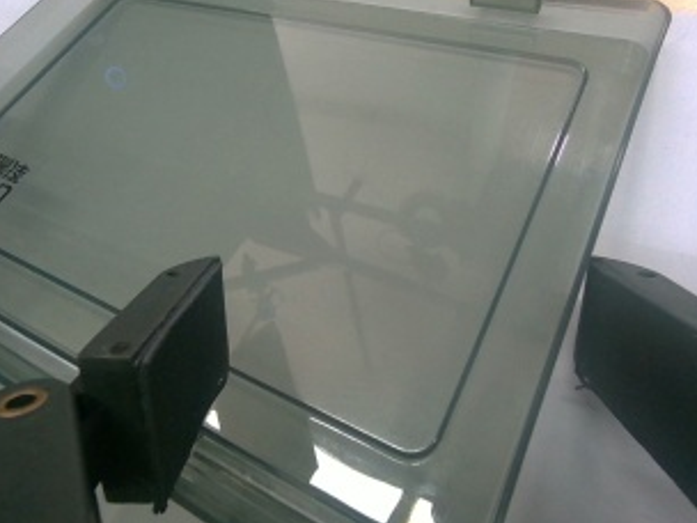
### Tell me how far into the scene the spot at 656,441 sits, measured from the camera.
Estimated at 7.2 centimeters.

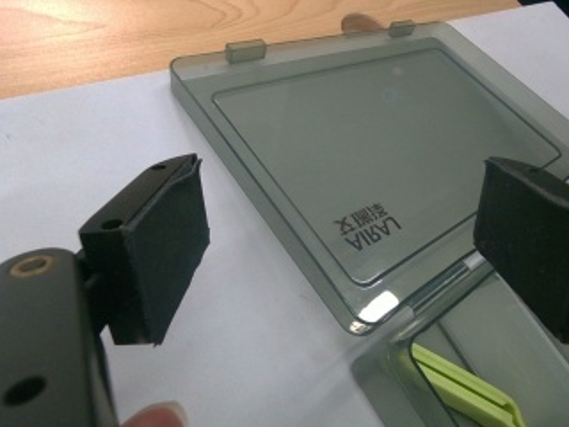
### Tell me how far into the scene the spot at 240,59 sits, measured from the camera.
Estimated at 18.6 centimeters.

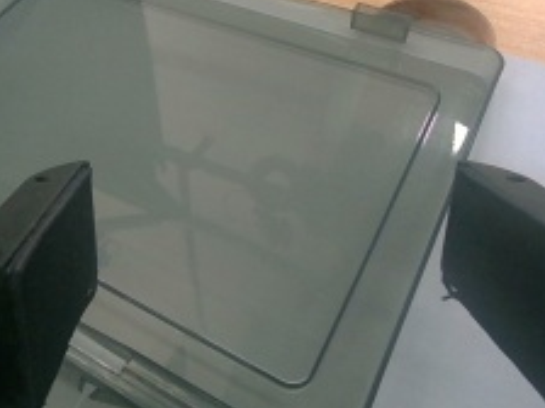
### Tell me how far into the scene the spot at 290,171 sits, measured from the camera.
Estimated at 16.8 centimeters.

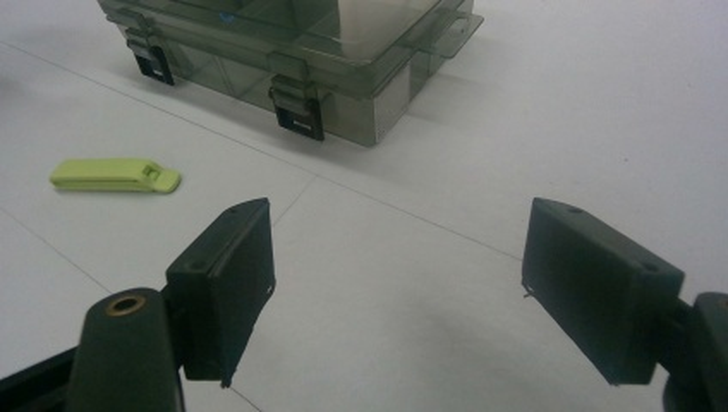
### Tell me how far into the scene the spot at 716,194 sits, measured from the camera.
Estimated at 15.8 centimeters.

